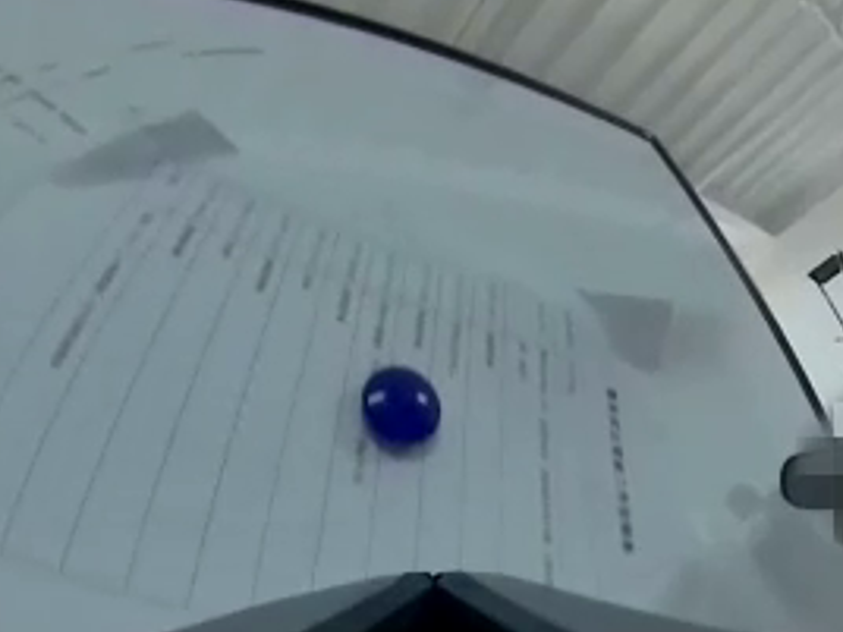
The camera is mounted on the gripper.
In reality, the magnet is 2.8 cm wide.
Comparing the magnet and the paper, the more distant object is the magnet.
